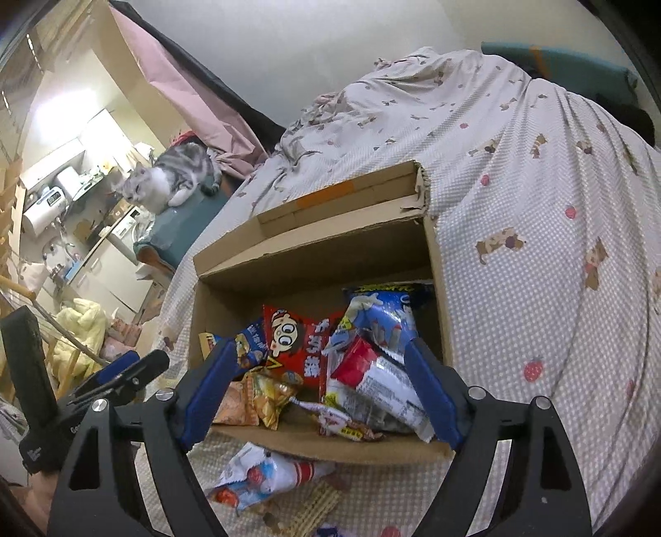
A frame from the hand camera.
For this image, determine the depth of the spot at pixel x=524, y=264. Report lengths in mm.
230 millimeters
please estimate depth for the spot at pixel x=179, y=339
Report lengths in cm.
46.4 centimeters
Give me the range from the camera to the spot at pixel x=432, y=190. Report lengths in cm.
39.7 centimeters
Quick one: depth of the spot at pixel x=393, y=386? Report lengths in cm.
18.3 centimeters
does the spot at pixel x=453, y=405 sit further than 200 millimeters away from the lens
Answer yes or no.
No
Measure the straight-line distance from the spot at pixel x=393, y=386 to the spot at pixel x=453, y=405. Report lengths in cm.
12.7 centimeters
